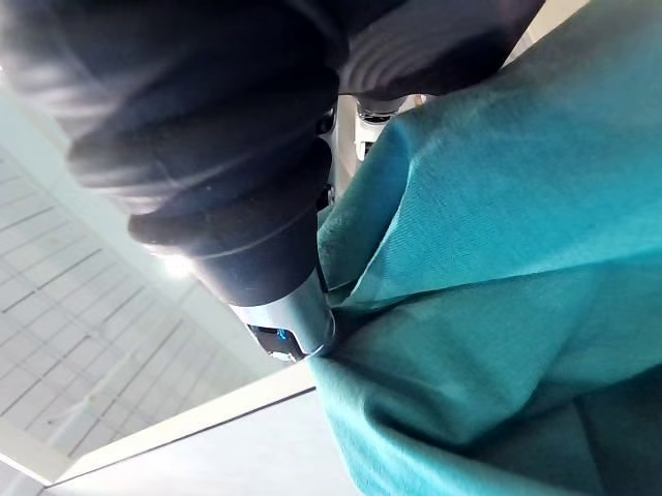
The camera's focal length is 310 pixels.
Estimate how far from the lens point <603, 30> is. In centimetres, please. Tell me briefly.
The distance from the camera to point <603, 30> is 7.3 centimetres.
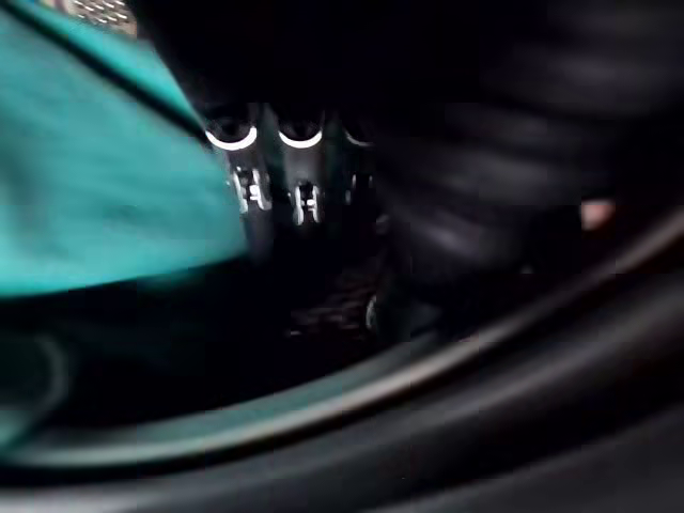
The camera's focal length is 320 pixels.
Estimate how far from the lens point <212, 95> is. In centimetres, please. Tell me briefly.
The distance from the camera to point <212, 95> is 6.5 centimetres.
